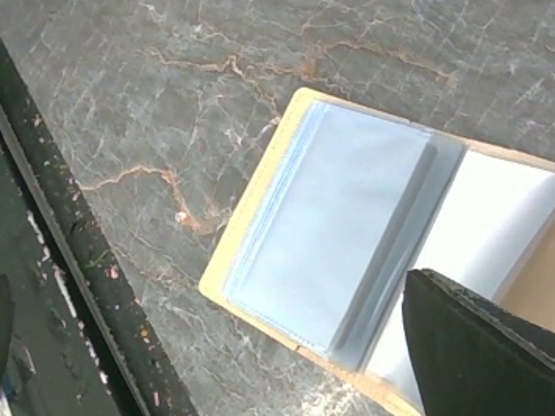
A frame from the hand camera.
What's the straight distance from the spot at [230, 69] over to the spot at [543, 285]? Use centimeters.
18.0

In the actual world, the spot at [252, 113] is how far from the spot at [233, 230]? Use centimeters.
6.0

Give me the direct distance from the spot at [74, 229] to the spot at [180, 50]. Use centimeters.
11.5

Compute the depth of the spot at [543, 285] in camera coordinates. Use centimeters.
23.7

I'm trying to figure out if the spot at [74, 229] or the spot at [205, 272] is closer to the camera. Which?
spot at [205, 272]

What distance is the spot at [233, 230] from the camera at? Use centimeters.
30.4

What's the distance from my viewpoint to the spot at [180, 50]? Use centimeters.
36.2

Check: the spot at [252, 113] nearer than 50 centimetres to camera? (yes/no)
yes

